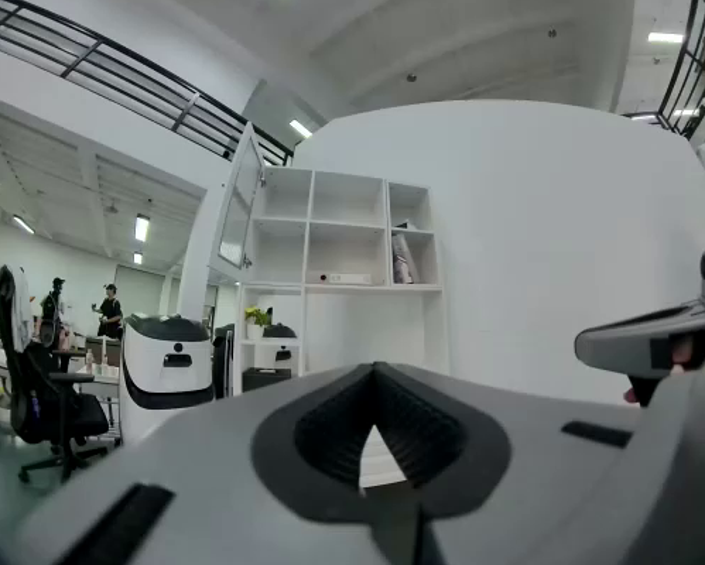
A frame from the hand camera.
* **the point at column 526, row 270 distance from the cabinet door at column 243, row 205:** 57.6 inches
* **the cabinet door at column 243, row 205 distance from lens:** 33.2 inches
* **more remote of the point at column 341, row 233 and the point at column 242, row 100:** the point at column 242, row 100
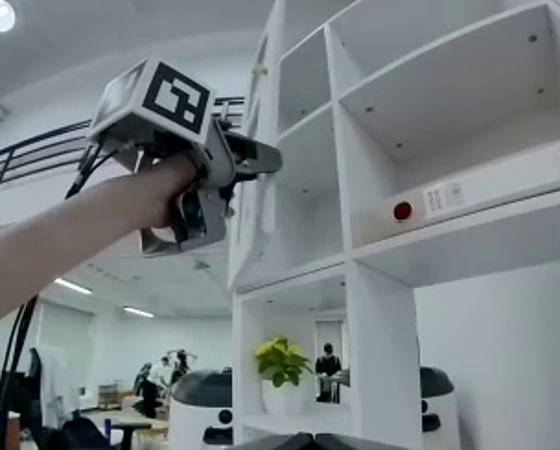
* **the point at column 326, row 275 distance from the point at column 151, row 375:** 224.1 inches
* **the point at column 151, row 375 distance from lens:** 184.4 inches
* **more remote of the point at column 485, row 157 and the point at column 326, row 275:** the point at column 485, row 157
